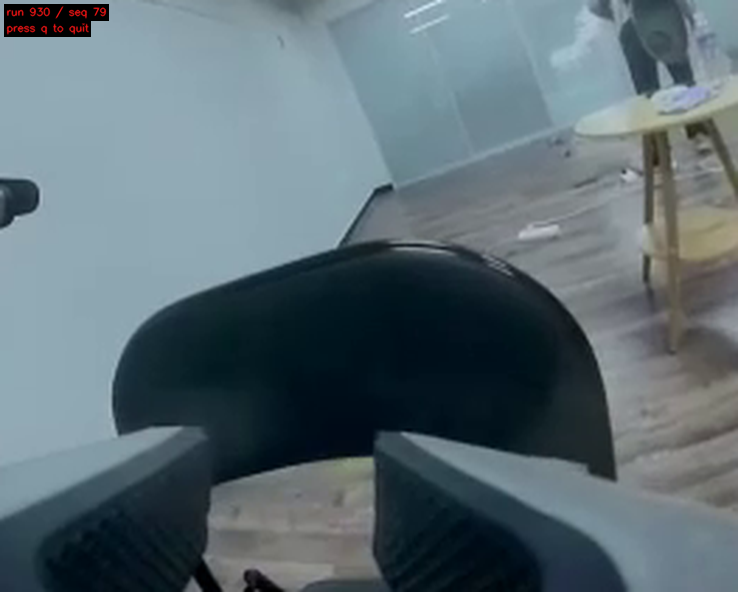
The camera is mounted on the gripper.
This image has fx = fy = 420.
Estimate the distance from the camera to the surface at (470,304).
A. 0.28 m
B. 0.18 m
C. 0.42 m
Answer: A. 0.28 m
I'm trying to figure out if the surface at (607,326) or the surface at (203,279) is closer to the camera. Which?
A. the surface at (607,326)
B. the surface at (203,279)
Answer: A. the surface at (607,326)
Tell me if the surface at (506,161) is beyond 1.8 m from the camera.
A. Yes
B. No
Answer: A. Yes
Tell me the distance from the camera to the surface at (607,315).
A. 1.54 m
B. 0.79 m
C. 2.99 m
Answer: A. 1.54 m
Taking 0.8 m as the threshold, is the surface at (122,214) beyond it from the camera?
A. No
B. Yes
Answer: B. Yes
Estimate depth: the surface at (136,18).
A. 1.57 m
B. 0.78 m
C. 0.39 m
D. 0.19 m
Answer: A. 1.57 m
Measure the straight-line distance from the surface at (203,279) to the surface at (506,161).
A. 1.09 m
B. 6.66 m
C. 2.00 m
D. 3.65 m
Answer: D. 3.65 m
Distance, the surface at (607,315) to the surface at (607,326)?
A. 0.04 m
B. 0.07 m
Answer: B. 0.07 m
